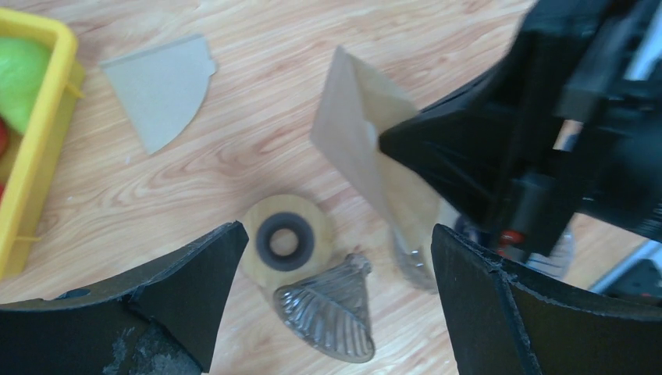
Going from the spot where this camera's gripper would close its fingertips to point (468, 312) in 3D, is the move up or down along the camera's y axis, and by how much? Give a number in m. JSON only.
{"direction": "down", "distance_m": 0.022}

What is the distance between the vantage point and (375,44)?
0.45 metres

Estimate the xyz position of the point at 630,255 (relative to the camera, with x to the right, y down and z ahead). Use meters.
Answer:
(0.414, 0.092, 0.471)

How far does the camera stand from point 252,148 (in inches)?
15.25

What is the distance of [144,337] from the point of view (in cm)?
7.6

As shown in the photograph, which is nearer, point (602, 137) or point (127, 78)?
point (602, 137)

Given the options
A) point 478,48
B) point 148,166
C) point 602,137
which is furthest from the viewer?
point 478,48

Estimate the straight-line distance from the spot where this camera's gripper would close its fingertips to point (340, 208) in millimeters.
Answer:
247

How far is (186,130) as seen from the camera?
0.38 m

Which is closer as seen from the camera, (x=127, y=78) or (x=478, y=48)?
(x=127, y=78)

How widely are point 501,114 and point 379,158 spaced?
8.1cm

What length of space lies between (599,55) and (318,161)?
328 mm

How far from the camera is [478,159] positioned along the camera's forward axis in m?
0.15

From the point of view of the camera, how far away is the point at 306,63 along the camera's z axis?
0.42 m

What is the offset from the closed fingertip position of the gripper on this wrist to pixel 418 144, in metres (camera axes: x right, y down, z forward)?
(0.042, -0.041, 0.021)

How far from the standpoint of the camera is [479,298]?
0.326ft

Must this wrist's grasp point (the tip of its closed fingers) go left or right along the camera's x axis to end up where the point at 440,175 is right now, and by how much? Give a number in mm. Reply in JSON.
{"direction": "right", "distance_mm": 55}

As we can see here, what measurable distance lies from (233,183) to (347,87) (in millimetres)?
241

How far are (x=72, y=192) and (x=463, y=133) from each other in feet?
1.24

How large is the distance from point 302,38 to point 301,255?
0.891 ft

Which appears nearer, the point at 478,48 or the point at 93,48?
the point at 93,48

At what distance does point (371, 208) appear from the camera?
0.40 m

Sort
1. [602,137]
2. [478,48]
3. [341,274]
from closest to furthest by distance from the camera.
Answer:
[602,137], [341,274], [478,48]

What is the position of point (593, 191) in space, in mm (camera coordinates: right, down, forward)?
(83, 0, 108)

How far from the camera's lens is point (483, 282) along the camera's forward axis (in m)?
0.10

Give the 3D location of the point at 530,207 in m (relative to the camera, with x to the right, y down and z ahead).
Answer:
(0.069, 0.006, 0.120)

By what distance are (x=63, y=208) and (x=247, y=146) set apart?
19.1cm
